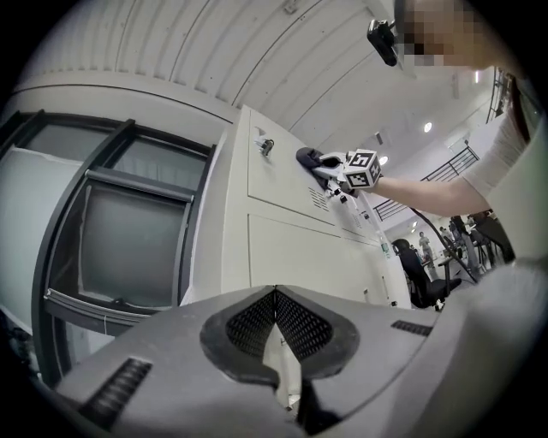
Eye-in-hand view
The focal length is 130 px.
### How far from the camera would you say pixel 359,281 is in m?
0.281 meters.

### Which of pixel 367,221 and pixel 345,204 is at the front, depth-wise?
Pixel 345,204.

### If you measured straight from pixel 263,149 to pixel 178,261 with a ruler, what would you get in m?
0.746 meters.

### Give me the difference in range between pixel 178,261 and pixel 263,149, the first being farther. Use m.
0.357 meters.

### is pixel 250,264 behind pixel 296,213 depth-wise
Nope.

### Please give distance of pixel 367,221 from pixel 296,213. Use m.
0.687 meters.

